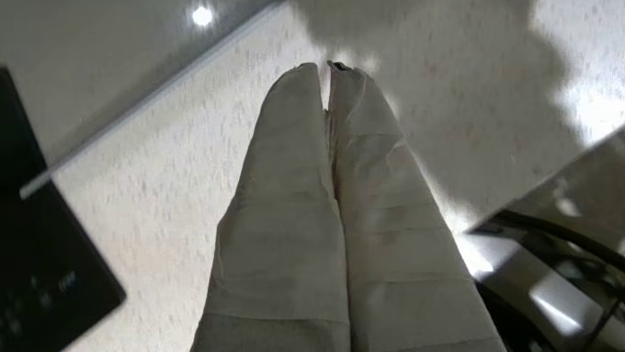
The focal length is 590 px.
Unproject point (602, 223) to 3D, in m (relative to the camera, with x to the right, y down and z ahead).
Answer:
(0.505, 0.081, 1.084)

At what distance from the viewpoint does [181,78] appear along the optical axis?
40.3cm

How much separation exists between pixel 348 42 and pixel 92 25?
195 millimetres

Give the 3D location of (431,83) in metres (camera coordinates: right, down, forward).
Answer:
(0.069, -0.055, 0.348)

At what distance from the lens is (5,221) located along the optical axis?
485 millimetres

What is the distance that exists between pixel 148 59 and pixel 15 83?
12.8 centimetres

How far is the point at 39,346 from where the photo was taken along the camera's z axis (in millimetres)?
502

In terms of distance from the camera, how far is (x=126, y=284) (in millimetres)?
459

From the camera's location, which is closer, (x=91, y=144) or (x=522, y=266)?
(x=91, y=144)

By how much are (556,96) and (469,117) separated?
0.047m

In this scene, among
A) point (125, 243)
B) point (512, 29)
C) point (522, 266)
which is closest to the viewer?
point (512, 29)

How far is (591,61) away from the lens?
1.050ft

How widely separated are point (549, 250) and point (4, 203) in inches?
31.71

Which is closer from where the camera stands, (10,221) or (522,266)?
(10,221)

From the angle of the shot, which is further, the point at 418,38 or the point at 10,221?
the point at 10,221

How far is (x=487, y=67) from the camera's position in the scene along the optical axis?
337 mm

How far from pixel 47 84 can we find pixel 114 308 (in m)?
0.184

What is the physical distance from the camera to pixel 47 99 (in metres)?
0.445

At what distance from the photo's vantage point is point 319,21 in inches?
14.20

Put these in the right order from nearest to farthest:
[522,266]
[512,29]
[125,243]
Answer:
[512,29], [125,243], [522,266]

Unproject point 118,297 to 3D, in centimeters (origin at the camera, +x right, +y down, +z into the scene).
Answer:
(-15.3, 9.5, 46.2)

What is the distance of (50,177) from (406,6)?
1.009 feet

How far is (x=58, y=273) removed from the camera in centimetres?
47.7
